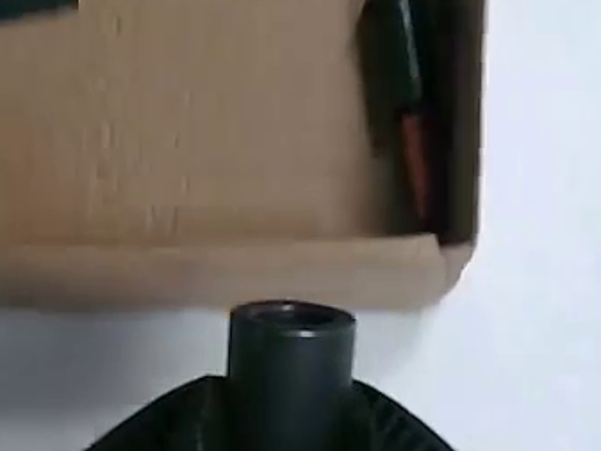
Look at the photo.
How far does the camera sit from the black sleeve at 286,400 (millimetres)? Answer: approx. 124 millimetres
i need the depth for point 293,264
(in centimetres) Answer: approx. 18.0 centimetres
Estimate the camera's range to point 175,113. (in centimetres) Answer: approx. 25.3 centimetres
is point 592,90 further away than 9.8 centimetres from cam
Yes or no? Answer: yes
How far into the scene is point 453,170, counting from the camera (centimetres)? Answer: approx. 21.7 centimetres
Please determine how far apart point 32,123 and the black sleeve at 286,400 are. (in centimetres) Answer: approx. 17.0 centimetres
